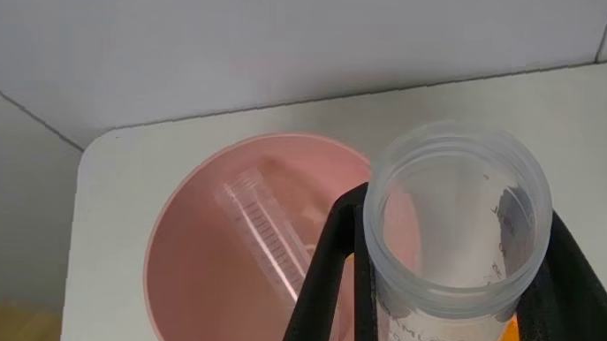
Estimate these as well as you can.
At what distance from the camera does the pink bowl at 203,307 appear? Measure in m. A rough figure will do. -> Approximately 0.35 meters.
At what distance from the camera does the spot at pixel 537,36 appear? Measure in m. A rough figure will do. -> Approximately 0.37 meters.
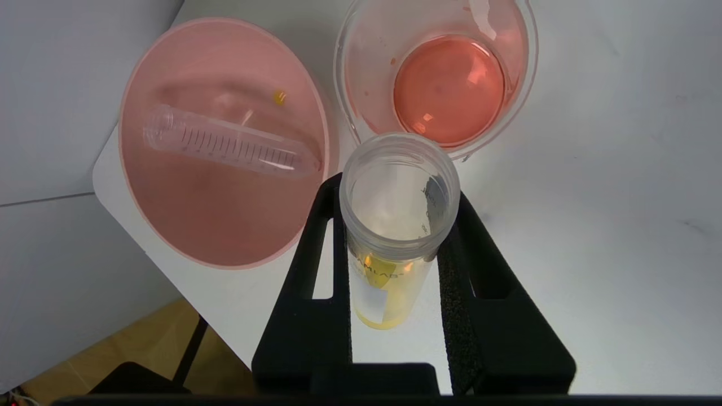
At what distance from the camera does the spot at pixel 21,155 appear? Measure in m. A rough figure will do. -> Approximately 0.28 meters.
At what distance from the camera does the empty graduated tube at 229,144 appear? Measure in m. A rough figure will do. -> Approximately 0.25 meters.
